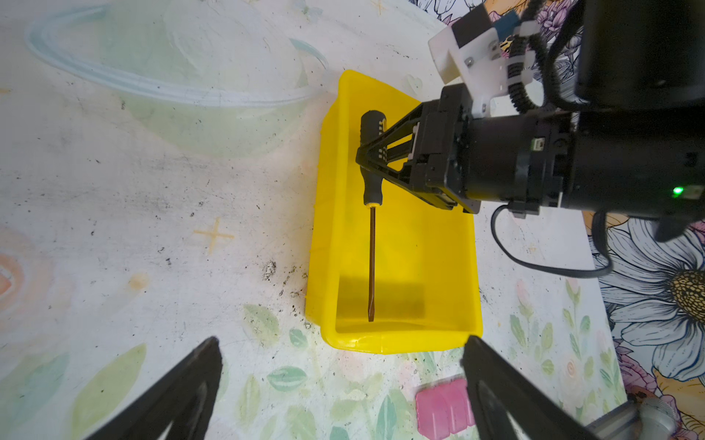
What distance is the spot at [88, 239] from the camera at?
That's 0.18m.
how far away is the spot at [326, 302] from the camera in this shot
The camera is 0.18m from the spot at [326, 302].
What's the depth to the spot at [406, 74]?
About 0.40m from the camera.
Say whether the spot at [110, 99] sits closer to the lens than the spot at [415, 395] does.
yes
Tell me the distance from the camera to the spot at [79, 370].
Approximately 0.17m.
Distance, the spot at [79, 370] to the spot at [415, 395]?
About 0.30m apart.
